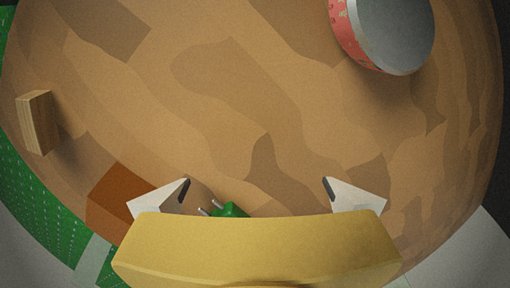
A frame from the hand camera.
For the TCP to aim directly at the can, the required in-plane correction is 77 mm right and 117 mm up.
For the jaws to reach the cube seen at x=112, y=204, they need to travel 117 mm left, 5 mm down and 36 mm back.
The block seen at x=44, y=121 lies to the gripper's left.
